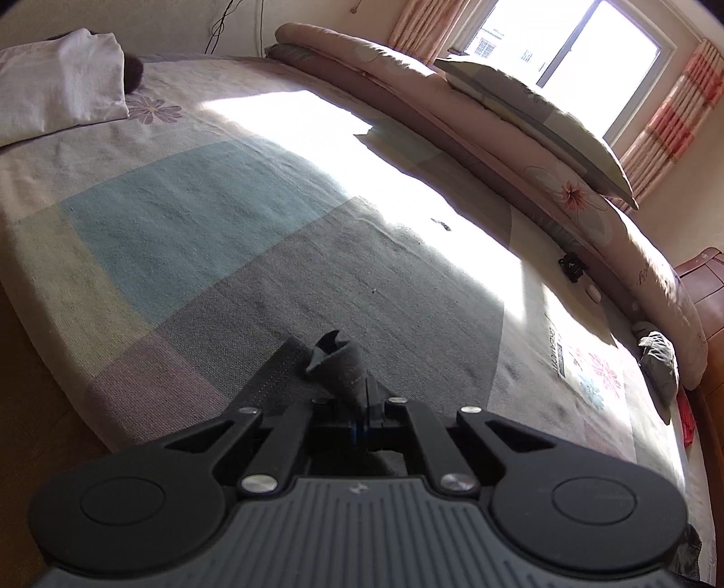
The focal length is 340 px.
From the viewpoint of this photo, the surface at 611,255 is 73.8 cm away.
From the viewpoint of this photo, the surface at 157,67 is 47.5 cm away.
From the viewpoint of this photo, the surface at 329,219 is 35.8 cm away.
From the viewpoint of this photo, the surface at 96,177 is 23.9 cm away.
From the viewpoint of this photo, the surface at 165,458 is 6.0 cm away.
From the viewpoint of this photo, the surface at 468,421 is 8.8 cm away.
The surface at 436,204 lies at roughly 53.6 cm from the camera.
